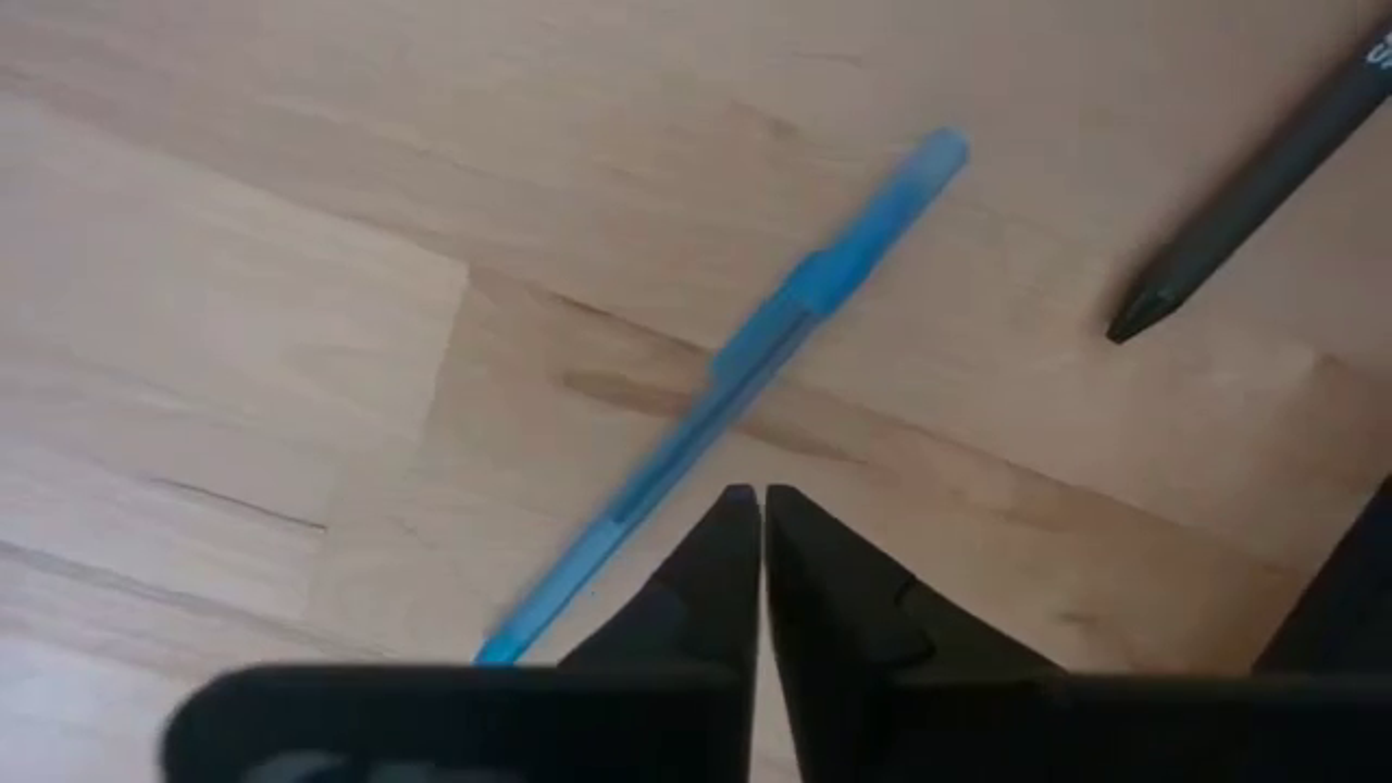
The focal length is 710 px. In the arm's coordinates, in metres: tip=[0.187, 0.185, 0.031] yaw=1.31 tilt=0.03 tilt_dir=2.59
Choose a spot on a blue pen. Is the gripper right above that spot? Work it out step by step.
Blue pen: at (729, 392)
Spot straight below the gripper: (744, 413)
Error right in the image ≈ -0.003 m
Error up in the image ≈ 0.004 m
Image right, in the arm's axes = (cos(yaw), sin(yaw)) = (cos(1.31), sin(1.31)) = (0.258, 0.966)
Image up, in the arm's axes = (-sin(yaw), cos(yaw)) = (-0.966, 0.258)
Move = error right × image right + error up × image up = -0.003 × (0.258, 0.966) + 0.004 × (-0.966, 0.258) = (-0.005, -0.002) m
Target = tip + move = (0.187, 0.185) + (-0.005, -0.002) = (0.182, 0.183) m
Length of the move = √((-0.005)² + (-0.002)²) = 0.005 m
Lined up (within 0.02 m)? 0.005 < 0.02, so yes
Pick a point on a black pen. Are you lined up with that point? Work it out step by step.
Black pen: at (1262, 185)
Spot straight below the gripper: (744, 413)
Error right in the image ≈ 0.095 m
Error up in the image ≈ 0.047 m
Image right, in the arm's axes = (cos(yaw), sin(yaw)) = (cos(1.31), sin(1.31)) = (0.258, 0.966)
Image up, in the arm's axes = (-sin(yaw), cos(yaw)) = (-0.966, 0.258)
Move = error right × image right + error up × image up = 0.095 × (0.258, 0.966) + 0.047 × (-0.966, 0.258) = (-0.021, 0.104) m
Target = tip + move = (0.187, 0.185) + (-0.021, 0.104) = (0.166, 0.289) m
Length of the move = √((-0.021)² + 0.104²) = 0.106 m
Lined up (within 0.02 m)? 0.106 ≥ 0.02, so no
